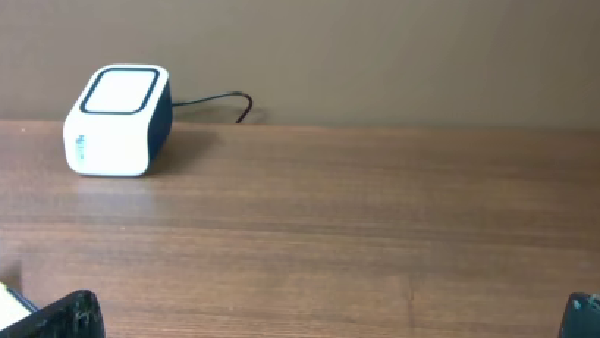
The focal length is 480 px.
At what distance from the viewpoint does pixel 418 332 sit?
1.070ft

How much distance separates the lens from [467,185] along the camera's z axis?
0.49 meters

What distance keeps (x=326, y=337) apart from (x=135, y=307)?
0.454ft

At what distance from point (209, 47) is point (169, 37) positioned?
0.05 metres

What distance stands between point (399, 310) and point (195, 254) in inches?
6.74

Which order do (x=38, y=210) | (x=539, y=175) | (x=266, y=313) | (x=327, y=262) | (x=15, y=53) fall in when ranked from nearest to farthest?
(x=266, y=313), (x=327, y=262), (x=38, y=210), (x=539, y=175), (x=15, y=53)

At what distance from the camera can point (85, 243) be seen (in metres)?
0.42

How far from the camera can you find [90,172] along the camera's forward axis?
51.7 cm

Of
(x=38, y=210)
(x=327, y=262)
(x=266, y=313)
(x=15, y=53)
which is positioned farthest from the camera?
(x=15, y=53)

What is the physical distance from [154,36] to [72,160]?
0.19 metres

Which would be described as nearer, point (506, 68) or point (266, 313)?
point (266, 313)

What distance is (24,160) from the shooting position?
21.89 inches

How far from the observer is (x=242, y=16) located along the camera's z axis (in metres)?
0.58

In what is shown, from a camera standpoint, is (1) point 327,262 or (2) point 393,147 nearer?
(1) point 327,262

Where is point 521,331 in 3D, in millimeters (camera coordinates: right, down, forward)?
(153, 111, 323)

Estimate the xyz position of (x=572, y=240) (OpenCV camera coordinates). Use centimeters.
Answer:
(24.2, 6.3, 40.9)

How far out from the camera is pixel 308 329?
33.2 cm

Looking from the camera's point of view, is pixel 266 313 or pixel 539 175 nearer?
pixel 266 313

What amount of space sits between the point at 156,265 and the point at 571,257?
34.2cm

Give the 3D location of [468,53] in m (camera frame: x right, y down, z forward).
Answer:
(0.213, -0.145, 0.580)

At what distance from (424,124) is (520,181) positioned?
0.17 meters

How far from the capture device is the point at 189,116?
65.3 centimetres

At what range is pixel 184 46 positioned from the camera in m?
0.61
